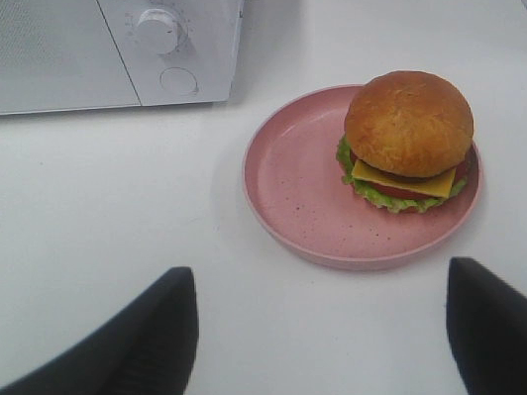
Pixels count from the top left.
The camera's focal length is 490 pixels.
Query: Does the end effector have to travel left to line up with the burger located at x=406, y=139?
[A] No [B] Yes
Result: A
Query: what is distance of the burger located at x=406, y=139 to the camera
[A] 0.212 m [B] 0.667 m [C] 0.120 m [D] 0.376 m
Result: D
